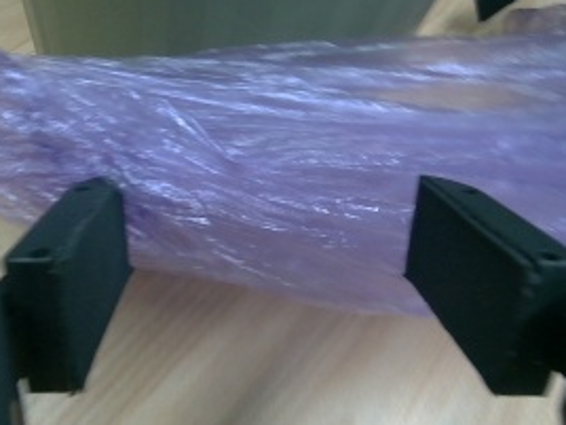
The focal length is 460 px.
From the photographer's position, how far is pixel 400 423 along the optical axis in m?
0.147

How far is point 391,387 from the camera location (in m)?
0.153

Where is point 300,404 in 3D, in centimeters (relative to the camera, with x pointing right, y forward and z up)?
(0.5, 14.2, -5.8)

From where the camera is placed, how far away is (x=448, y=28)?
341mm

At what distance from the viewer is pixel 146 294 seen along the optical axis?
15.0 centimetres

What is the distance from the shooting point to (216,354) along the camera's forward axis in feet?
0.473

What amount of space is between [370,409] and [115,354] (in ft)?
0.265

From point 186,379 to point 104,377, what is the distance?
0.024 metres

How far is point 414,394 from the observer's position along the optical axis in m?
0.154

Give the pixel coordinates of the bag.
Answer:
(292, 170)

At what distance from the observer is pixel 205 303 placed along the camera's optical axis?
0.505ft

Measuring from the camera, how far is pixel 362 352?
15.9 cm

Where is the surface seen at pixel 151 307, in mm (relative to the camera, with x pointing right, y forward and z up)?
(-44, 148, -31)

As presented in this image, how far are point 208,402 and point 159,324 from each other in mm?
29

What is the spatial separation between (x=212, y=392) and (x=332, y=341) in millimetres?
44
